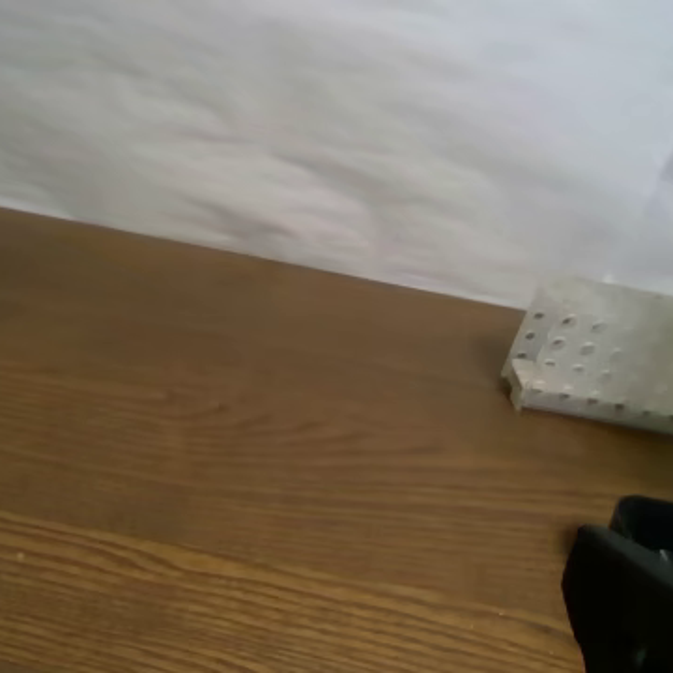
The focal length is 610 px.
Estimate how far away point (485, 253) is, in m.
0.61
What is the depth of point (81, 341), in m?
0.46
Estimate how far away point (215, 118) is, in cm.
56.9
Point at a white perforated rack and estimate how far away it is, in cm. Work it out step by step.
Position in the image: (625, 361)
Edges: (638, 428), (661, 295)
Span in the image = √((661 − 638)² + (428 − 295)²) = 135 px
Real span ≈ 10.5 cm
Distance from the camera = focal length × real span ÷ span in the image = 610 × 10.5 ÷ 135 = 47.4 cm
